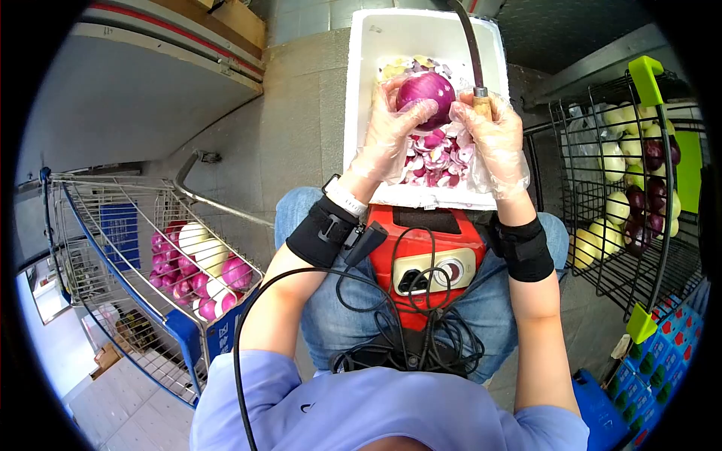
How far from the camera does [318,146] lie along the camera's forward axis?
89.1cm

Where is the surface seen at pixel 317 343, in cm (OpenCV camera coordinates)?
(-9.3, 23.5, 39.1)

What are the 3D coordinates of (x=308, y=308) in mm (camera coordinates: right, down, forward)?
(-99, 153, 372)

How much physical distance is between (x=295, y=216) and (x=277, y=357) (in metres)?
0.208

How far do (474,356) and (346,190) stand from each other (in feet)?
1.017

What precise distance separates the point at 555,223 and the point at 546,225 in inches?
0.85

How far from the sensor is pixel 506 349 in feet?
1.056

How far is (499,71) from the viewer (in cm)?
46.9

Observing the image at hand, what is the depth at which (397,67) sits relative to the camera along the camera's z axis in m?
0.752

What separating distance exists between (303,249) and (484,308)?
1.037 feet

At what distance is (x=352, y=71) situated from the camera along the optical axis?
1.737ft

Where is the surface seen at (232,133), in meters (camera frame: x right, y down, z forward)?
(-0.677, -0.443, 0.963)

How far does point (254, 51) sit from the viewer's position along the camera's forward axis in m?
0.802

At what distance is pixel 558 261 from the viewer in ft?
0.912

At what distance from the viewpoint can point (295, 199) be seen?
353 millimetres

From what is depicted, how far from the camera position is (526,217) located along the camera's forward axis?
0.725 feet
